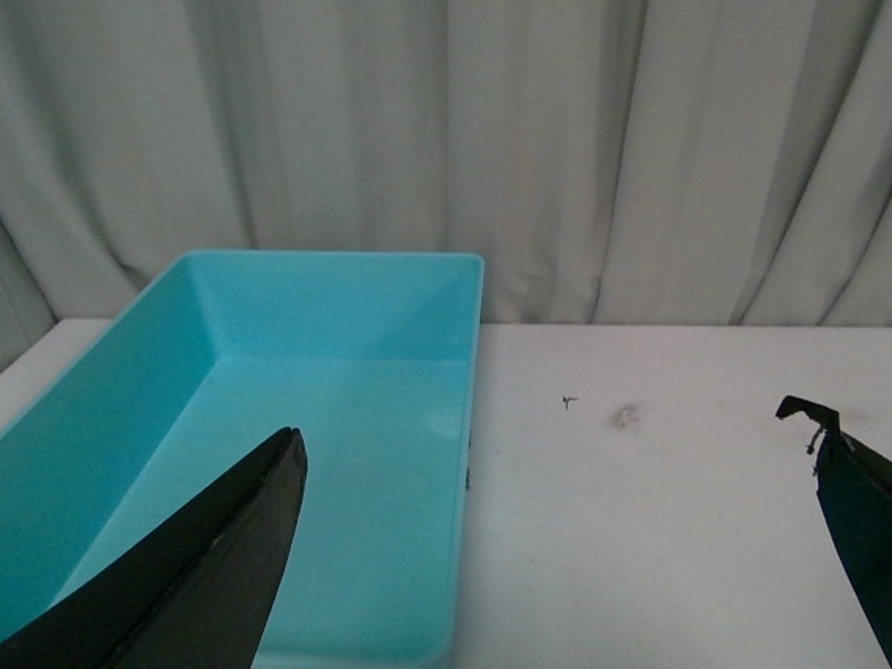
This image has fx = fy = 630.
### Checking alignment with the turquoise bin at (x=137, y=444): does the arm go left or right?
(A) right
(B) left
(B)

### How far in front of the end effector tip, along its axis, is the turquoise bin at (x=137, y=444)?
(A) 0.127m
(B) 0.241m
(B)

